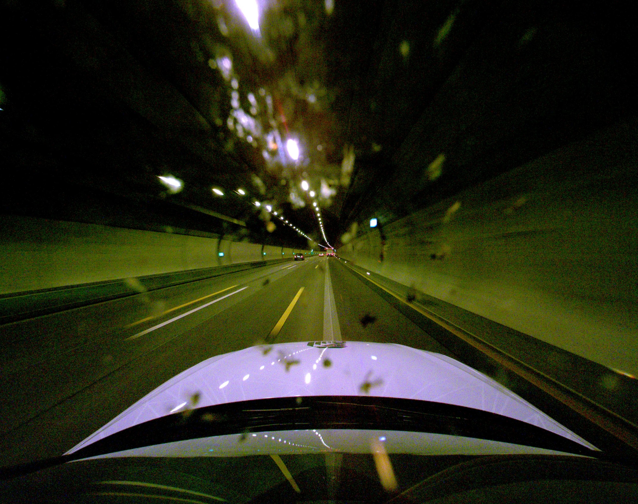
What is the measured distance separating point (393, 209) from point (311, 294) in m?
5.94

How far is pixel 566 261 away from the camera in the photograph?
12.0 feet

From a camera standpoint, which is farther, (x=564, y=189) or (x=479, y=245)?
(x=479, y=245)

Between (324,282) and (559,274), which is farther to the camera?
(324,282)

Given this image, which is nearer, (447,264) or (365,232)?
(447,264)

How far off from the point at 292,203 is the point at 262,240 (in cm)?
1497

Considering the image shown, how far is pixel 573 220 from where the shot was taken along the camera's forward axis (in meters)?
3.58

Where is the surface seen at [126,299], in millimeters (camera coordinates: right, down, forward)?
(-6673, 1632, 8085)

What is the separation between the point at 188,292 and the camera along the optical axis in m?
9.44

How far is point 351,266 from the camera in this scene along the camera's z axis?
24705 mm

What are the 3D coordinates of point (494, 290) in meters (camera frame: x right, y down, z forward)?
(3.62, 0.82, 5.04)

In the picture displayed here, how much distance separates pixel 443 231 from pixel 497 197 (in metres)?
2.51

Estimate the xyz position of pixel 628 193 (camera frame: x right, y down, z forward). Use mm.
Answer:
(3717, -689, 2909)

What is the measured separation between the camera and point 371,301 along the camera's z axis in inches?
291

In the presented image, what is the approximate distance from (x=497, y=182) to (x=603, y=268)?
241cm

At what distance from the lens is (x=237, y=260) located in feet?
110

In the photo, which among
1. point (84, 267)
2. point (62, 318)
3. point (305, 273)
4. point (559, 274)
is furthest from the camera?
point (305, 273)

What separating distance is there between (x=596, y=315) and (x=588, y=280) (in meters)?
0.48

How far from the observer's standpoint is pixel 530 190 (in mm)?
4227

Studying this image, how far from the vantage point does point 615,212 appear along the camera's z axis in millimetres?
3053

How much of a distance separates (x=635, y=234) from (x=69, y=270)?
1774 cm

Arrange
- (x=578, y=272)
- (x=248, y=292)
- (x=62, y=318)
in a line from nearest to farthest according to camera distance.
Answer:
(x=578, y=272) → (x=62, y=318) → (x=248, y=292)

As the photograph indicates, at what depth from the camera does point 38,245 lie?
10055 mm
